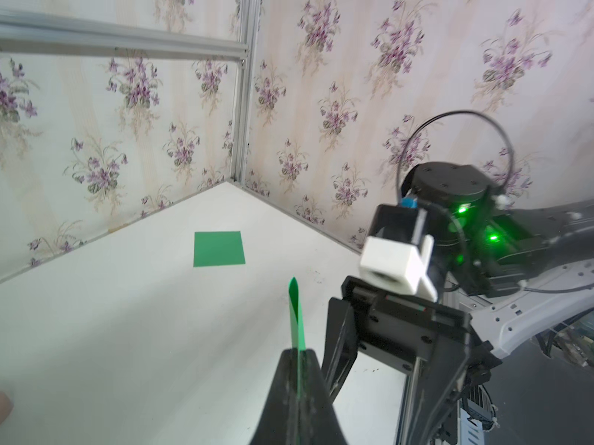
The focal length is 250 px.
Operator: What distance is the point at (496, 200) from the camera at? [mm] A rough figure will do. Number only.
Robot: 209
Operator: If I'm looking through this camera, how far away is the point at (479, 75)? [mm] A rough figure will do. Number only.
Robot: 534
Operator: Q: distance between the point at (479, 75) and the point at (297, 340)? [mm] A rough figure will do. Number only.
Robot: 683
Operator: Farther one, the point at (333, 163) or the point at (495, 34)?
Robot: point at (333, 163)
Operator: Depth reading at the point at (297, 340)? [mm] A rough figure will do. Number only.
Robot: 105
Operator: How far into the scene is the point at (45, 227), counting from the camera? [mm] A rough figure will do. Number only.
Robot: 508
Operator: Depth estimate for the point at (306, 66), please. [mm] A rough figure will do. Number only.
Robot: 707
